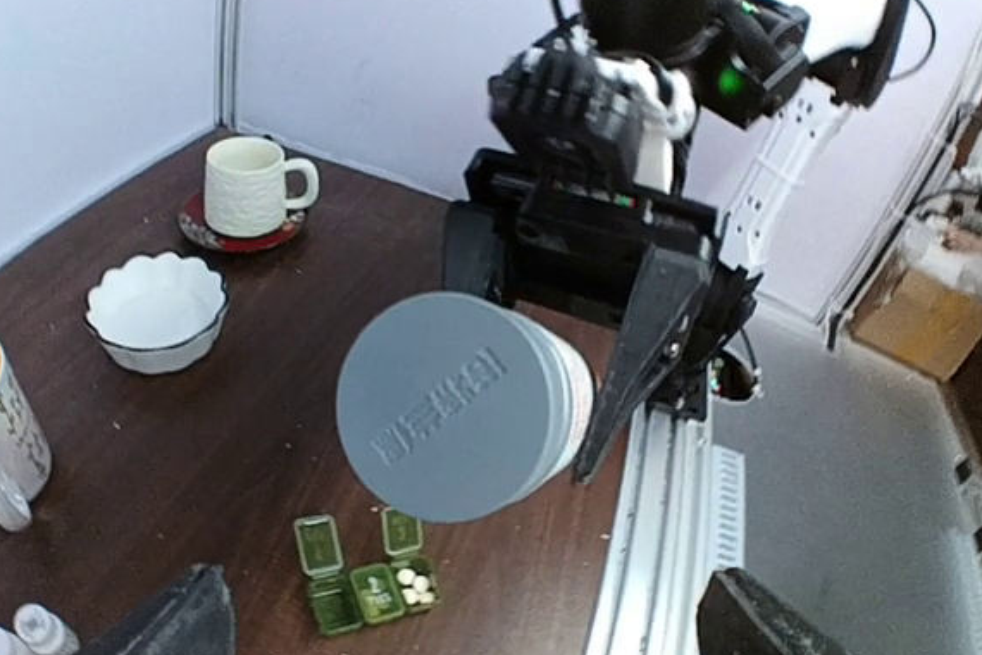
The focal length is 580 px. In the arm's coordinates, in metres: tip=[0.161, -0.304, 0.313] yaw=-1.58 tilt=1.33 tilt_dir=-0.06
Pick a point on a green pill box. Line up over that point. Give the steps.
Green pill box: pixel (366, 576)
Spot straight below the gripper: below the image
Error right in the image ~ -0.017 m
Error up in the image ~ 0.131 m
Image right, in the arm's axes = (cos(yaw), sin(yaw)) = (cos(-1.58), sin(-1.58)) = (-0.009, -1.000)
Image up, in the arm's axes = (-sin(yaw), cos(yaw)) = (1.000, -0.009)
Move = error right * image right + error up * image up = -0.017 * (-0.009, -1.000) + 0.131 * (1.000, -0.009) = (0.131, 0.016) m
Target = tip + move = (0.161, -0.304) + (0.131, 0.016) = (0.292, -0.288) m
Length of the move = sqrt(0.131**2 + 0.016**2) = 0.132 m
Lined up already (within 0.02 m)? 0.132 >= 0.02, so no
